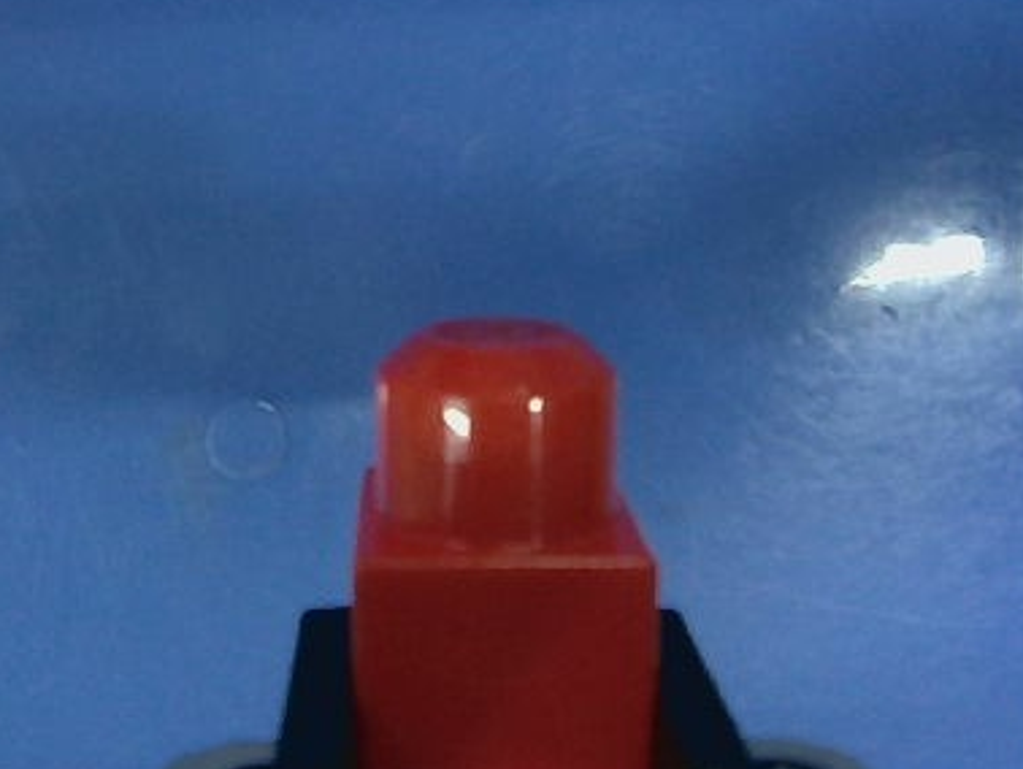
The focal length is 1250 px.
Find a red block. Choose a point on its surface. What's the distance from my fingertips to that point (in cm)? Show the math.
Where the fingertips would meet: pixel (504, 674), depth ≈ 16.0 cm
Red block: pixel (504, 591), depth ≈ 13.4 cm
Forward = object depth − fingertip depth = 13.4 − 16.0 = -2.6 cm
Right of the fingertips ≈ -0.2 cm
Down from the fingertips ≈ -1.8 cm
Total distance = √(forward² + right² + down²) = √((-2.6)² + (-0.2)² + (-1.8)²) = 3.2 cm
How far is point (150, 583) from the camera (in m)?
0.256
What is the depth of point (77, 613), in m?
0.255
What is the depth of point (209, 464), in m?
0.254
